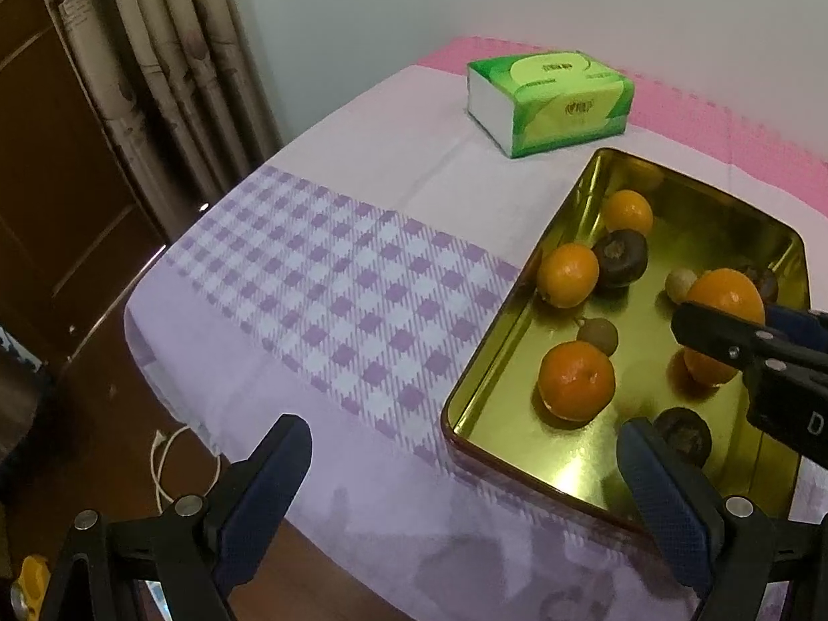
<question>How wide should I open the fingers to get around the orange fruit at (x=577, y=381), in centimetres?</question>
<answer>4.0 centimetres.</answer>
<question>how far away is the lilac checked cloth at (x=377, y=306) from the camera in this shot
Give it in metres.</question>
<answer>0.260 metres.</answer>
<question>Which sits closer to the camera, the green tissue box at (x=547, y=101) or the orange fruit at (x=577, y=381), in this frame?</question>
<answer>The orange fruit.</answer>
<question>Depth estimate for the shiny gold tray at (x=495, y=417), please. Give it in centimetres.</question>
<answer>21.5 centimetres.</answer>
